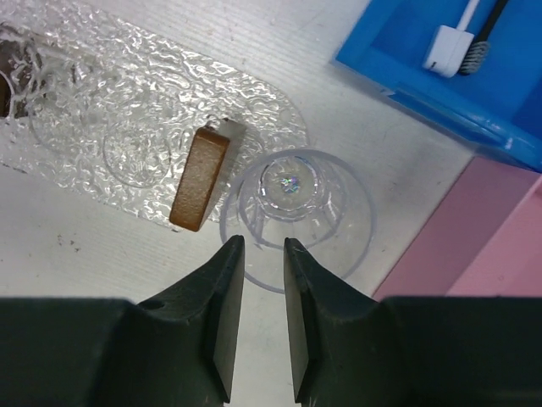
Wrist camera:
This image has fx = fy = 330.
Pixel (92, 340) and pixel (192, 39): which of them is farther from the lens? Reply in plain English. The farther one is pixel (192, 39).
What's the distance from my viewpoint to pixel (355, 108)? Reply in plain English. Pixel (355, 108) sits about 24.5 cm away.
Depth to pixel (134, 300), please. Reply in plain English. That's 30.8 cm.
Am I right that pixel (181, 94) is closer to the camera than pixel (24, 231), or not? Yes.
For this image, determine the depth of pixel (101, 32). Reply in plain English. That's 23.7 cm.
